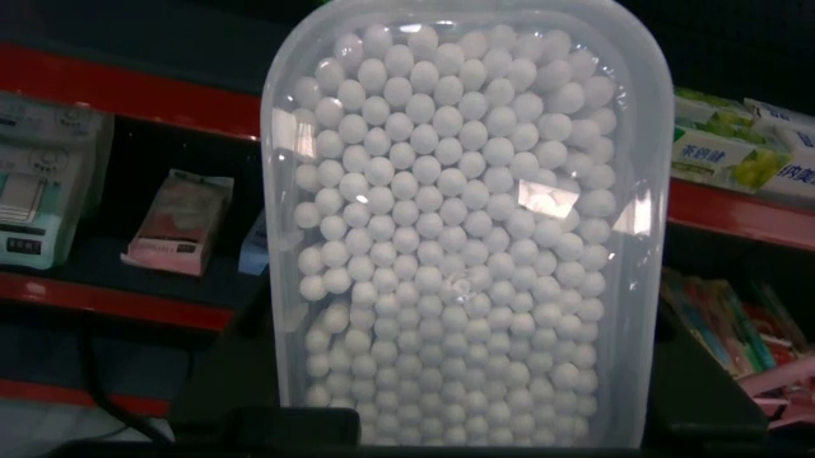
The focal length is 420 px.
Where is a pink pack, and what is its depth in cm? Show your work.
Pixel: (171, 246)
Opposite edges: (150, 210), (216, 234)
Size in pixels = sqrt((216 - 150)^2 + (234 - 210)^2) = 70 px
Physical size: about 12.3 cm
Distance from the camera = focal length * physical size / size in pixels = 420 * 12.3 / 70 = 73.8 cm
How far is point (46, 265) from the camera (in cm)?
63.5
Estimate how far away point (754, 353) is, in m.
0.768
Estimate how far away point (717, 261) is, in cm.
88.5
